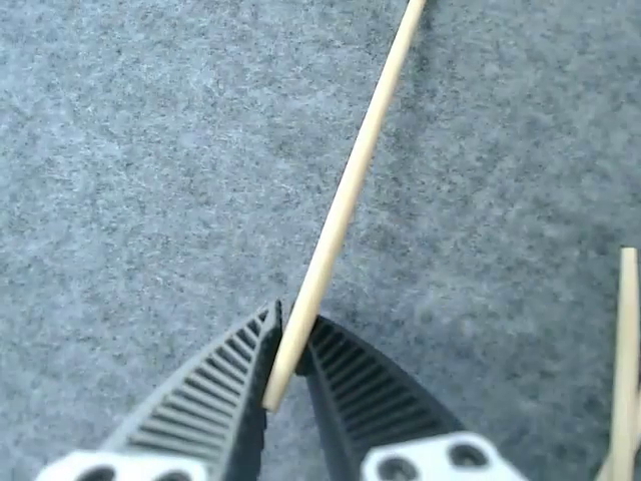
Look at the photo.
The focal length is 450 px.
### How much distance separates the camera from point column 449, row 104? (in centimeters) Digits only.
16

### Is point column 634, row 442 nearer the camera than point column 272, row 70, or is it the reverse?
point column 634, row 442

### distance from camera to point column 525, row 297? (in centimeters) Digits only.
15

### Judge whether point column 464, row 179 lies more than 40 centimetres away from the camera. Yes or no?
no

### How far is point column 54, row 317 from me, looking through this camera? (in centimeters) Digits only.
16

